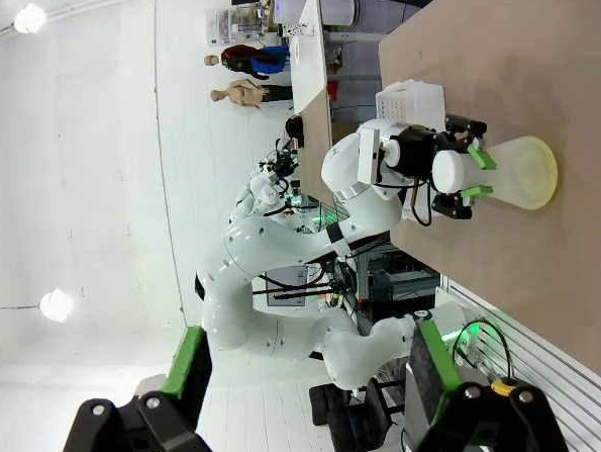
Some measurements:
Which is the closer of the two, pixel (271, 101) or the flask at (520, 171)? flask at (520, 171)
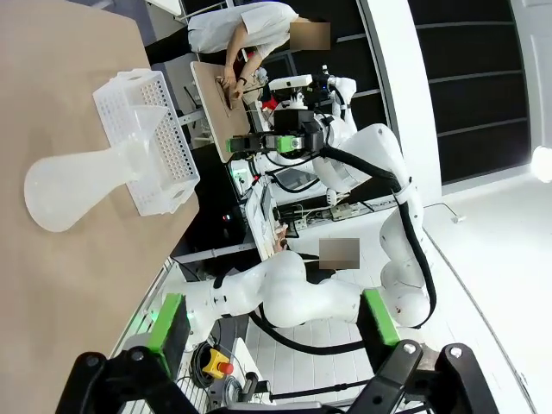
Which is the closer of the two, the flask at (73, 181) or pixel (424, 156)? flask at (73, 181)
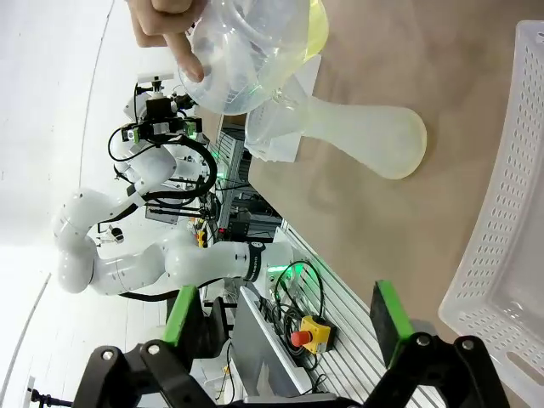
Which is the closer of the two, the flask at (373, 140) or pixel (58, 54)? flask at (373, 140)
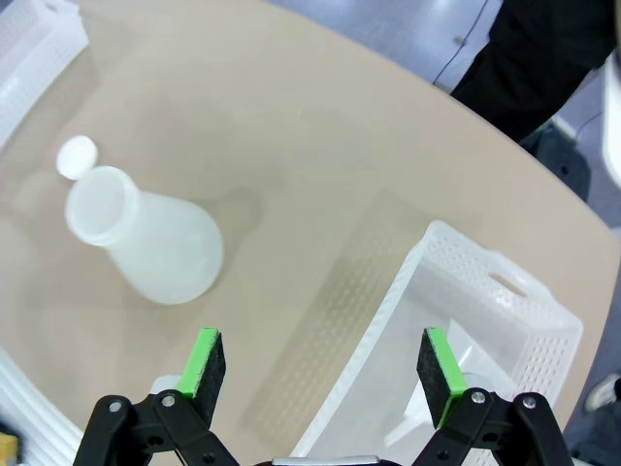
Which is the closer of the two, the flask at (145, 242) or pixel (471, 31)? flask at (145, 242)
